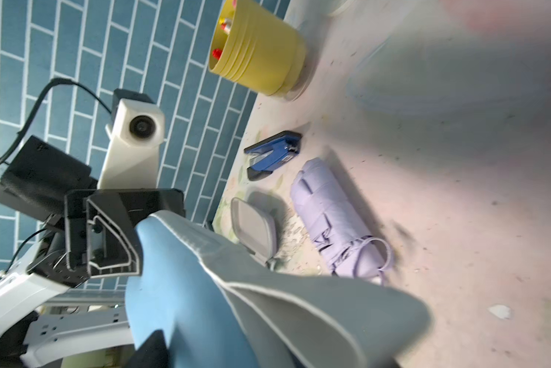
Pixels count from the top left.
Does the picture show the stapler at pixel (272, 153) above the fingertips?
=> yes
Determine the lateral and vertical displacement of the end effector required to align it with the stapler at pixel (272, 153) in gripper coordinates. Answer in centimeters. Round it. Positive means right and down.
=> (3, 5)
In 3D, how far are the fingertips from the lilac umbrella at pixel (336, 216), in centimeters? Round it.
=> 22
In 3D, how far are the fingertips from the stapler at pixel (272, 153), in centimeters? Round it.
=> 38
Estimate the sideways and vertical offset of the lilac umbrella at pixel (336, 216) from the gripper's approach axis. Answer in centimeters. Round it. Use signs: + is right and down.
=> (10, 6)
